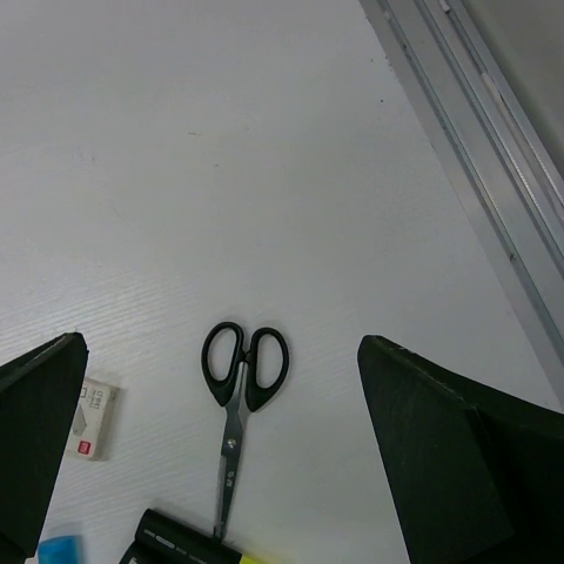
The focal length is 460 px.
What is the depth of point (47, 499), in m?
0.119
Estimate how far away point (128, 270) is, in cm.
37.5
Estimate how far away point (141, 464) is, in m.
0.339
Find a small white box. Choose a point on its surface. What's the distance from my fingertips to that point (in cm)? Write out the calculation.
Where the fingertips would meet: pixel (219, 345), depth ≈ 14.9 cm
Small white box: pixel (93, 417), depth ≈ 33.7 cm
Ahead = object depth - fingertip depth = 33.7 - 14.9 = 18.8 cm
Right of the fingertips ≈ -9.2 cm
Down from the fingertips ≈ 8.0 cm
Total distance = √(ahead² + right² + down²) = √(18.8² + (-9.2)² + 8.0²) = 22.4 cm
